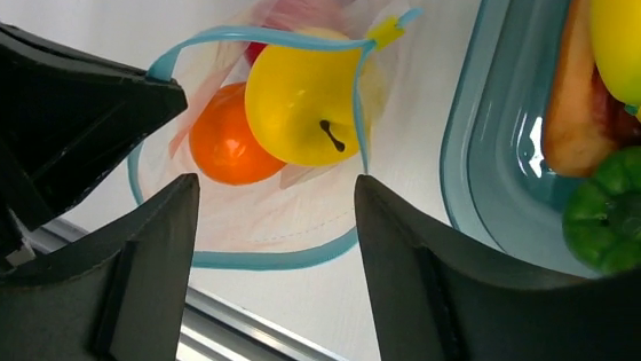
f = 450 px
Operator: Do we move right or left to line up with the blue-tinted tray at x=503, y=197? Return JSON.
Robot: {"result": "right"}
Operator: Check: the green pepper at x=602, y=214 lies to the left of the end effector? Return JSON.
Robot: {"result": false}
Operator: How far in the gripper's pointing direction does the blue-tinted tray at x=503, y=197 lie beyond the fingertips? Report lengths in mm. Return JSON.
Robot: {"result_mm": 75}
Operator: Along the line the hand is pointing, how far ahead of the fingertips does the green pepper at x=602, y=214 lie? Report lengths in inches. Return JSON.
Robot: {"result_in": 1.2}
